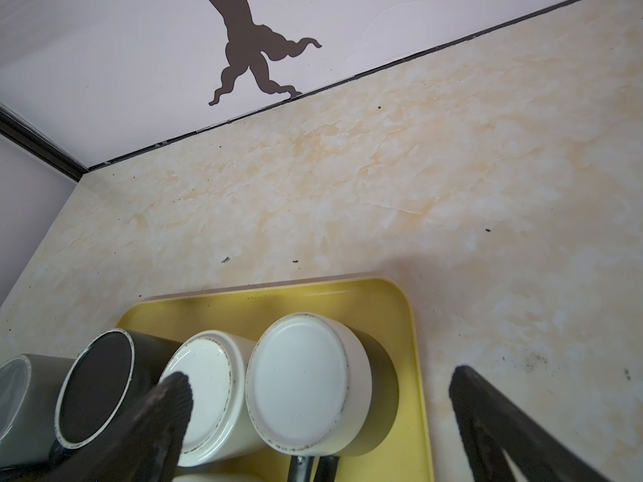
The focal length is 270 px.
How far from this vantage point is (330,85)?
49.8 centimetres

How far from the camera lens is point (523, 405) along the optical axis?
197mm

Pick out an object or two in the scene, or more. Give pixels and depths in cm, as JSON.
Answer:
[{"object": "cream mug", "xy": [209, 388], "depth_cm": 19.9}]

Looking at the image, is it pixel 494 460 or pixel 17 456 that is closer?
pixel 494 460

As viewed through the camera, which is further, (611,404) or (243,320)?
(243,320)

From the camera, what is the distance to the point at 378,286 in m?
0.264

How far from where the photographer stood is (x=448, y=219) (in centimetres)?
27.7

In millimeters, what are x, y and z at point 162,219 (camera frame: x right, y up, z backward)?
(-273, 36, -462)

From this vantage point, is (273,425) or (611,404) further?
(611,404)

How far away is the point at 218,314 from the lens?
12.78 inches

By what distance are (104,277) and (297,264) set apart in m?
0.354

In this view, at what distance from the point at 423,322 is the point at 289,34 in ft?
1.531

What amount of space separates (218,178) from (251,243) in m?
0.162

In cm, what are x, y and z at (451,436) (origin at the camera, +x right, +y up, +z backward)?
(9.5, -13.3, -20.3)

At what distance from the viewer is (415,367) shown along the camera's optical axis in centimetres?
22.5

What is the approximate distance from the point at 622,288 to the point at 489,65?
0.291 meters

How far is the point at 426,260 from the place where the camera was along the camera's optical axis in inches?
10.49

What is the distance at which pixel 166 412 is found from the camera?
82 millimetres
